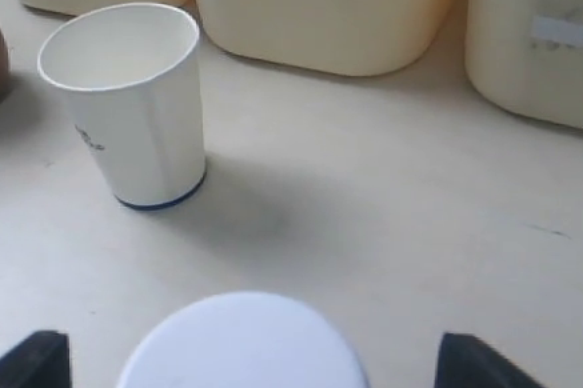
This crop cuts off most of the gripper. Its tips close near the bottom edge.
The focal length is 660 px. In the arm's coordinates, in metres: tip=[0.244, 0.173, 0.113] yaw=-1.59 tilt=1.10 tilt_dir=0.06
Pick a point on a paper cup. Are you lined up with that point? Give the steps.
Paper cup: pixel (120, 63)
Spot straight below the gripper: (256, 377)
Offset right in the image ≈ -0.082 m
Offset up in the image ≈ 0.224 m
Image right, in the arm's axes = (cos(yaw), sin(yaw)) = (cos(-1.59), sin(-1.59)) = (-0.019, -1.000)
Image up, in the arm's axes = (-sin(yaw), cos(yaw)) = (1.000, -0.019)
Move = offset right × image right + offset up × image up = -0.082 × (-0.019, -1.000) + 0.224 × (1.000, -0.019) = (0.226, 0.078) m
New position = tip + move = (0.244, 0.173) + (0.226, 0.078) = (0.470, 0.251) m
Distance to move = √(0.226² + 0.078²) = 0.239 m
Lined up (within 0.02 m)? 0.239 ≥ 0.02, so no
